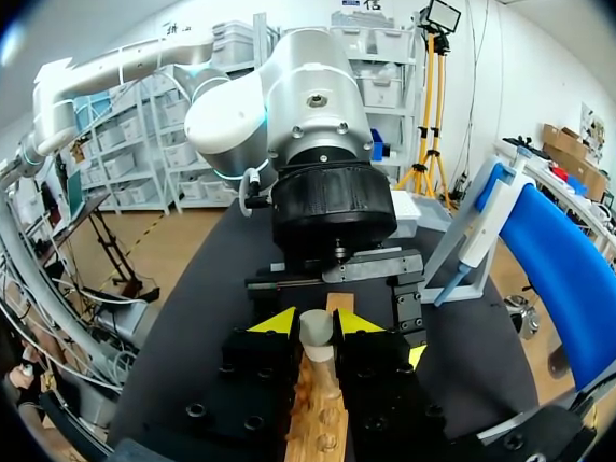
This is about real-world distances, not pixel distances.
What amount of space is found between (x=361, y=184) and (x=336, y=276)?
7.3cm

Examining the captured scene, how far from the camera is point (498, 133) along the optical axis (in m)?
1.73

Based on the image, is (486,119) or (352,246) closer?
(352,246)

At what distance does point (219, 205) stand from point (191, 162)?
530mm

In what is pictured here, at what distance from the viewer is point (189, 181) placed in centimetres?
214.8

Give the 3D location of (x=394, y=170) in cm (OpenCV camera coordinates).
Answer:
(88.1, -61.7, 214.6)

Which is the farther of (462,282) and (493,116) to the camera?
(493,116)

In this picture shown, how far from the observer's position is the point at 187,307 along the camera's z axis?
38.5 centimetres

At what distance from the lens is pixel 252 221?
24.55 inches

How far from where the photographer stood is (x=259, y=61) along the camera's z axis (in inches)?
52.85

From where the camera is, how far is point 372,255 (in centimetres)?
15.3

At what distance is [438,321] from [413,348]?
0.24 meters

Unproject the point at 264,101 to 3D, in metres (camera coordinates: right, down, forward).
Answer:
(-0.048, -0.139, 0.213)

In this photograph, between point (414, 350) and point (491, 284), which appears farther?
point (491, 284)

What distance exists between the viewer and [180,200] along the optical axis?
2270 millimetres

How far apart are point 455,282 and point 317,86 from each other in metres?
0.26

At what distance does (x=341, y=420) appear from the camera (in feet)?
0.53
